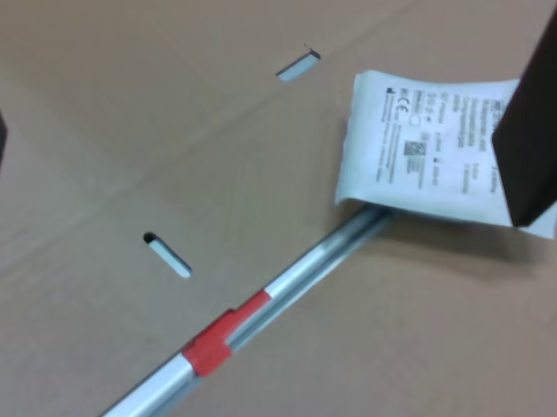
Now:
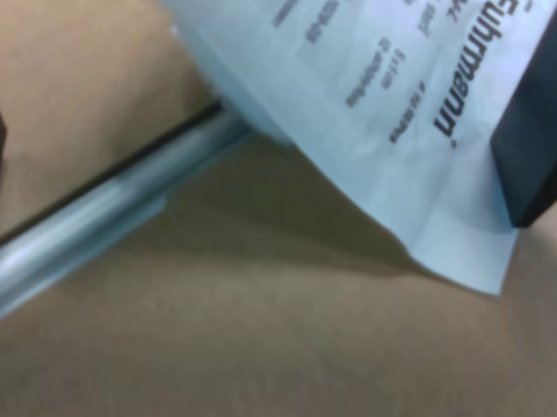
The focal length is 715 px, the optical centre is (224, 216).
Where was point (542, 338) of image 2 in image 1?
[544, 262]
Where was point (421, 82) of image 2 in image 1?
[493, 168]
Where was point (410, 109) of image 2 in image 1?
[490, 178]
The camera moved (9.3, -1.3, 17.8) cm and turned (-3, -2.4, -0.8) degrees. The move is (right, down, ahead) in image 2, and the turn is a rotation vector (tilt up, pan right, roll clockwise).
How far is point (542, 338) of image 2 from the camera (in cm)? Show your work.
In image 1: (544, 262)
Lens distortion: small
Without the rotation = (544, 262) rotated by (3, 2.4, 0.8) degrees = (579, 230)
Disparity in y = 230 − 338 = -108 px
Pixels from centre = 230 − 216 = 14 px
Depth = (focal length × move down − pixels from centre × move ahead) ÷ disparity = (715 × (-1.3) − 14 × 17.8) ÷ (-108) = (-929.5 − 249.2) ÷ (-108) = -1178.7 ÷ (-108) = 10.9 cm
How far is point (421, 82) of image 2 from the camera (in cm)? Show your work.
In image 1: (493, 168)
Lens distortion: small
Without the rotation = (493, 168) rotated by (3, 2.4, 0.8) degrees = (530, 133)
Disparity in x = 530 − 421 = 109 px
Pixels from centre = 530 − 224 = 306 px
Depth = (focal length × move right − pixels from centre × move ahead) ÷ disparity = (715 × 9.3 − 306 × 17.8) ÷ 109 = (6649.5 − 5446.8) ÷ 109 = 1202.7 ÷ 109 = 11.0 cm
